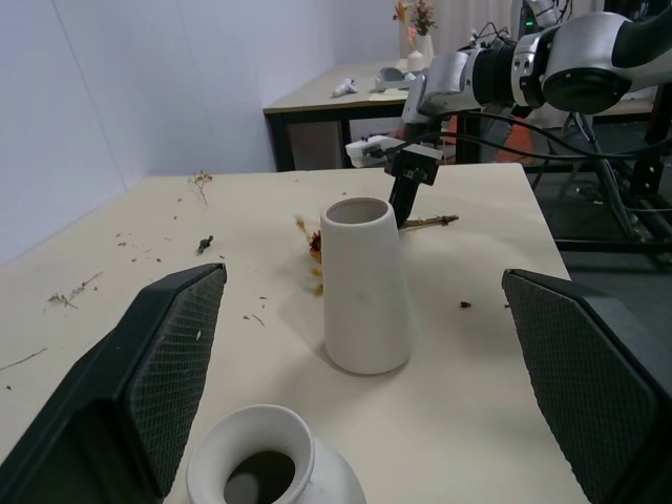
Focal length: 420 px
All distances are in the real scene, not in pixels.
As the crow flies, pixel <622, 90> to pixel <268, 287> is 0.379m.
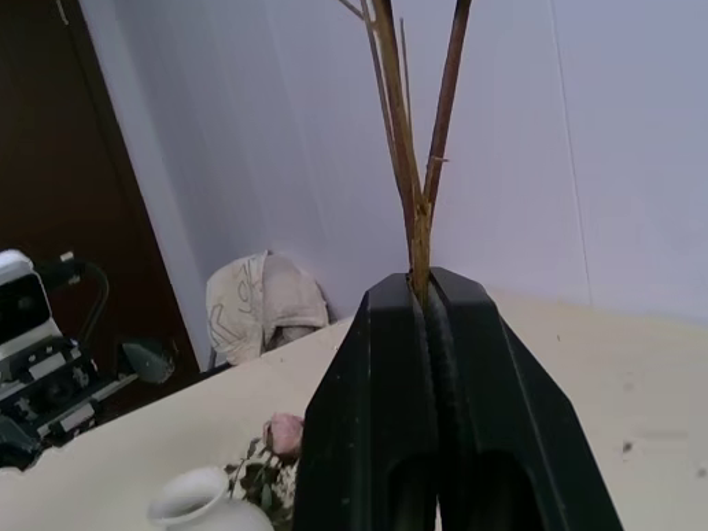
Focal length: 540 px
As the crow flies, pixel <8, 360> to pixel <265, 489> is 0.217m.
